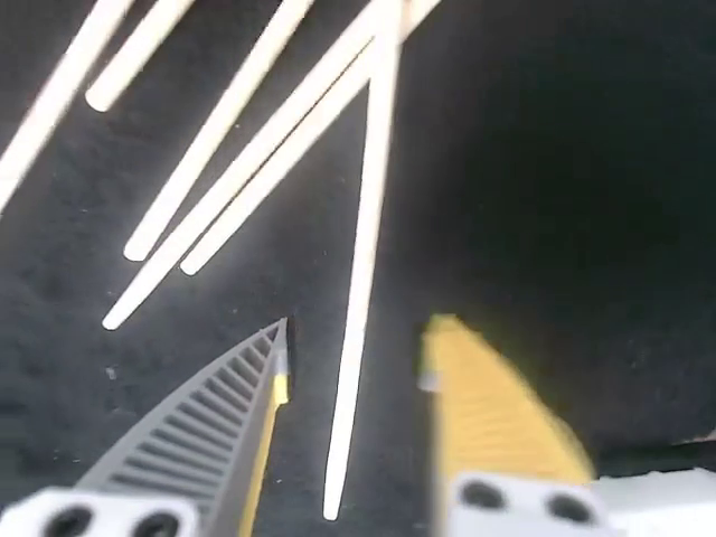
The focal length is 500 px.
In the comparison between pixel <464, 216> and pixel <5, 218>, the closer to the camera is pixel <464, 216>.
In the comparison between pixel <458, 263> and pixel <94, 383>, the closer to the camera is pixel <458, 263>.
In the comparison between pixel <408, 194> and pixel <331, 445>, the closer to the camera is pixel <408, 194>.
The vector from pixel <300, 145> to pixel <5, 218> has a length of 0.115 m.
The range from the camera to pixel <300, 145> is 0.162 m.
